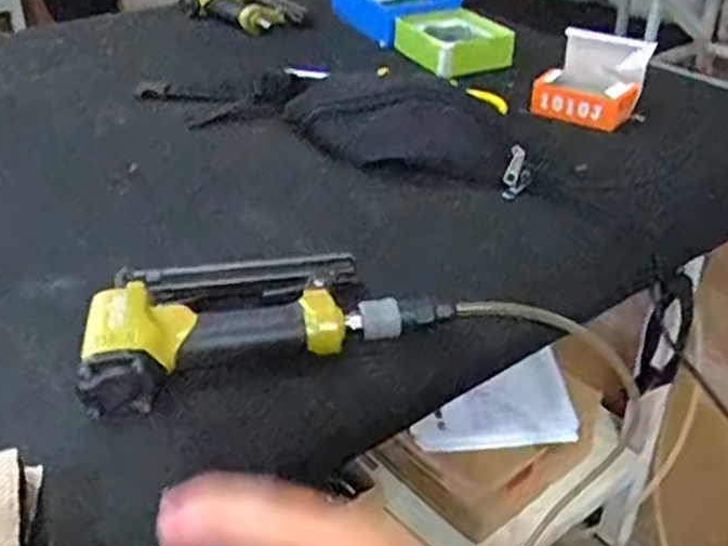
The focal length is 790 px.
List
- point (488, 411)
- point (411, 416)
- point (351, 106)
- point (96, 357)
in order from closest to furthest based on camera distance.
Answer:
point (96, 357) < point (411, 416) < point (351, 106) < point (488, 411)

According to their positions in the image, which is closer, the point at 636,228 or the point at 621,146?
the point at 621,146

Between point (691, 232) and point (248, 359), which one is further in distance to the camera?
point (691, 232)

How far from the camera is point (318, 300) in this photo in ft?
1.87

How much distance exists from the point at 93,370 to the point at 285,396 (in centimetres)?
12.5

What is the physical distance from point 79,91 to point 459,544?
75.4 cm

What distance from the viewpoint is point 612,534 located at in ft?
4.16

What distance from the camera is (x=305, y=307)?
0.55 m

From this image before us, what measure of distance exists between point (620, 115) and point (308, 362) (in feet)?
1.80

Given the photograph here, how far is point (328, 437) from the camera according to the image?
1.813 feet

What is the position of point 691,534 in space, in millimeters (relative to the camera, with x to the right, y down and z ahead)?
(482, 385, 1155)

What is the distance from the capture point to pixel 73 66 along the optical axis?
3.448ft

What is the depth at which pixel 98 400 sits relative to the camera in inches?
19.85

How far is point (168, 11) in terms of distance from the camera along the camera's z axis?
126.2 centimetres

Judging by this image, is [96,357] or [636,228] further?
[636,228]

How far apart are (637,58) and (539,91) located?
4.50 inches

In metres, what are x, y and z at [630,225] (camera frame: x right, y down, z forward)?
(0.372, -0.066, 1.094)

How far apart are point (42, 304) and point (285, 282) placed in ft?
0.60

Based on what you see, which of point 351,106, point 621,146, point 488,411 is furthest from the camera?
point 488,411

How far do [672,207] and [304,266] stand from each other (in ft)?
2.22

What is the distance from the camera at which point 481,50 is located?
102.4 centimetres

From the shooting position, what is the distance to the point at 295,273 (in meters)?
0.61

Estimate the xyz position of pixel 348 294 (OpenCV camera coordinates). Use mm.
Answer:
(-12, 17, 608)
